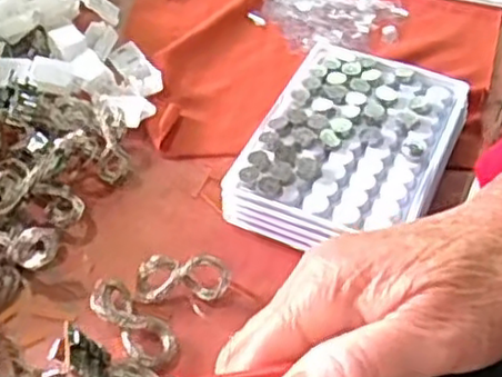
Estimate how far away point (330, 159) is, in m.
0.392
